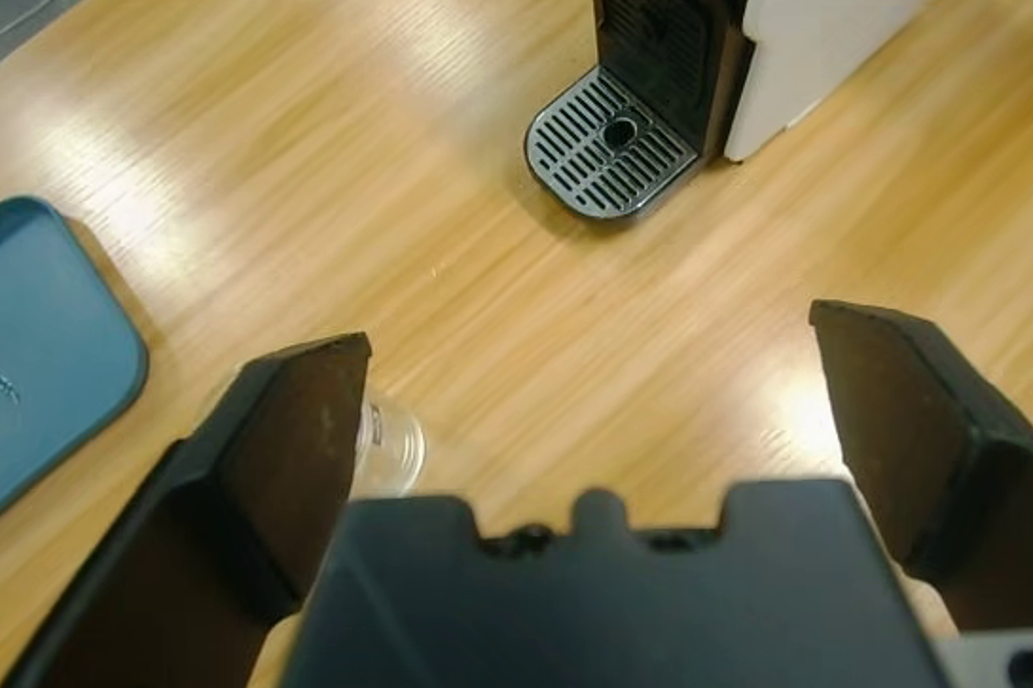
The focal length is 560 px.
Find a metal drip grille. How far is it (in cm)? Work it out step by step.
Pixel: (601, 150)
Edge pixels: (550, 105), (653, 197)
Size in the image = sqrt((653 - 550)^2 + (197 - 105)^2) = 138 px
Actual size: about 8.2 cm
Depth = focal length * actual size / size in the image = 560 * 8.2 / 138 = 33.3 cm
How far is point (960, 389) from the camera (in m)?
0.078
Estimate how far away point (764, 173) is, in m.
0.339
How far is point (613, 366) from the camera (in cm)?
31.6
